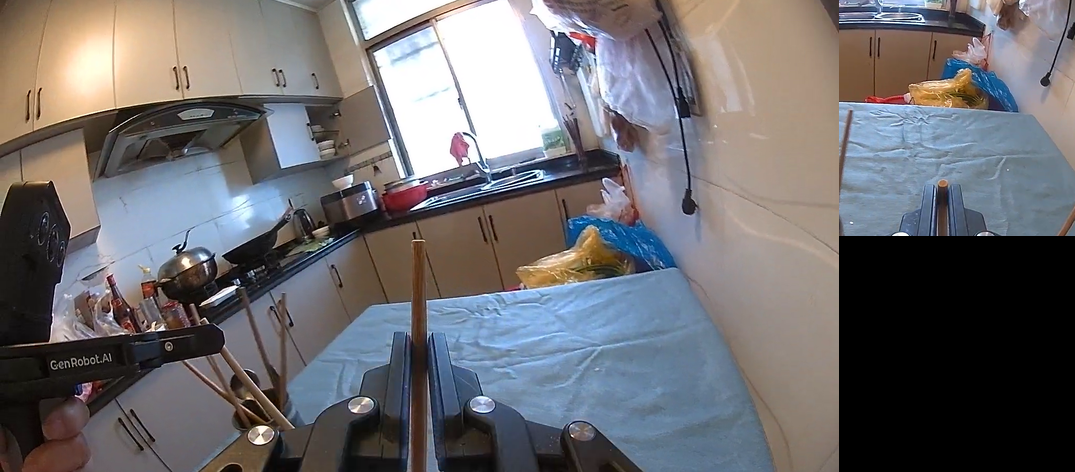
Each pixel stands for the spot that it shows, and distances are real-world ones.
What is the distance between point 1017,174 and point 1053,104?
40.9cm

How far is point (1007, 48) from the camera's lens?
3.841ft

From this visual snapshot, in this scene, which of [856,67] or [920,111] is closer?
[920,111]

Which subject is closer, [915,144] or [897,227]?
[897,227]

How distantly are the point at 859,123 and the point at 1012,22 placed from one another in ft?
2.960

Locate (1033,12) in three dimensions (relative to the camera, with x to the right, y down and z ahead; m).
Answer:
(0.267, -0.367, 0.727)

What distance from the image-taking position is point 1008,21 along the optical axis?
3.592ft

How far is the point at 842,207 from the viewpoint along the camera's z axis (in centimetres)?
34.4

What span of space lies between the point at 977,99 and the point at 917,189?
71.1 cm

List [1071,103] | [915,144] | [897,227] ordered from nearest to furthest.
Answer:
[897,227]
[915,144]
[1071,103]

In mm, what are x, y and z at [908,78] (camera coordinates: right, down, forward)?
(-335, -276, 1589)

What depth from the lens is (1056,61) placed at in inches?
30.76

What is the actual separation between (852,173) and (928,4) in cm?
180.8

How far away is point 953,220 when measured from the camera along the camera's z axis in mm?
91

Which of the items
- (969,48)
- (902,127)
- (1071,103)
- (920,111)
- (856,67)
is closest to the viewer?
(902,127)

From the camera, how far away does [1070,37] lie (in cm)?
67.5

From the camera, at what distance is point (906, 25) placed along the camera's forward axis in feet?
4.552

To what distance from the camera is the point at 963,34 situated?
4.884 feet

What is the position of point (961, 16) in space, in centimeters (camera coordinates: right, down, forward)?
(4.6, -86.2, 185.8)

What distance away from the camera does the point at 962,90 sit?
1.022 m

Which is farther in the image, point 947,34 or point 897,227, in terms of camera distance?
point 947,34

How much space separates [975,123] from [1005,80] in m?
0.616

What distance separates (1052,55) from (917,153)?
0.624 m
